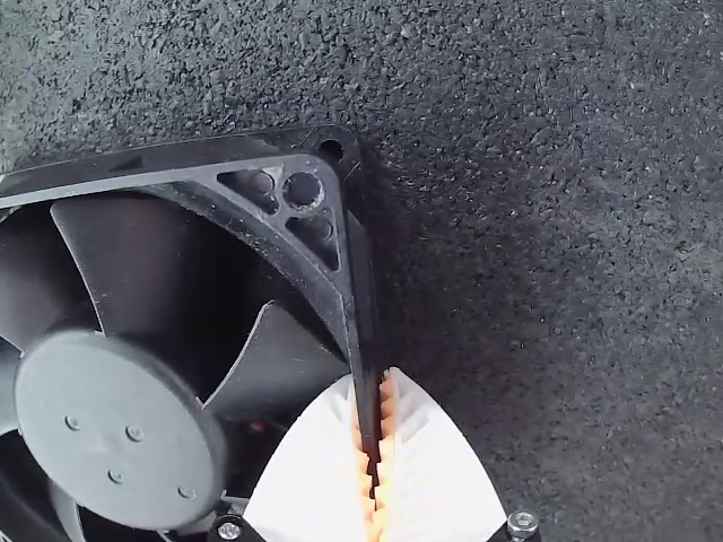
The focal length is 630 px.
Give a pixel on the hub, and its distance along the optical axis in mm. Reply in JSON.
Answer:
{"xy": [114, 429], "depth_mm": 103}

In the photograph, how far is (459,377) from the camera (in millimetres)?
118

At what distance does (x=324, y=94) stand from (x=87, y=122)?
51 millimetres

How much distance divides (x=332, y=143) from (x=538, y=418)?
66mm

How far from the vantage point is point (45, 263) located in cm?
10.0

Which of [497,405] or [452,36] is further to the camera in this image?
[497,405]

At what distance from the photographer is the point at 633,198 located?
100 mm

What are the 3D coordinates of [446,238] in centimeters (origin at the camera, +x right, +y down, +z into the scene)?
(1.3, -0.8, 10.9)

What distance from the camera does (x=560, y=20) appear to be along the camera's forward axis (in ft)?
0.300

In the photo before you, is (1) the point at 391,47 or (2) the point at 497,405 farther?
(2) the point at 497,405

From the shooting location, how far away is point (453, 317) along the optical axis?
11.4 cm

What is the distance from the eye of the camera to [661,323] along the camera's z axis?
0.350ft

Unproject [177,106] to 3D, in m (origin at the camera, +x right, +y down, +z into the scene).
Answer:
(-0.036, -0.033, 0.108)

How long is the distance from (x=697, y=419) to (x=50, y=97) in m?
0.155

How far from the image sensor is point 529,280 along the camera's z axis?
0.356 feet

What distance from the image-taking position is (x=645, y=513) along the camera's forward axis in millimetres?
124

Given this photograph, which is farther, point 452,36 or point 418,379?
point 418,379

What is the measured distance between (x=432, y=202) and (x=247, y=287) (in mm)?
35
